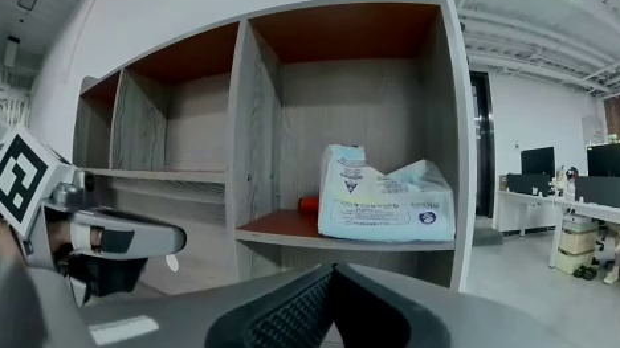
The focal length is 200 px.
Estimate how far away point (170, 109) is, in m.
0.375
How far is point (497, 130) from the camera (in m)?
2.616
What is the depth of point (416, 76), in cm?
30.7
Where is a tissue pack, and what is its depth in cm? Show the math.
Location: (382, 200)
Opposite edges: (319, 191), (454, 200)
Span in pixels = √((454 − 319)² + (200 − 191)²) = 135 px
Physical span ≈ 13.2 cm
Distance = focal length × physical span ÷ span in pixels = 200 × 13.2 ÷ 135 = 19.6 cm
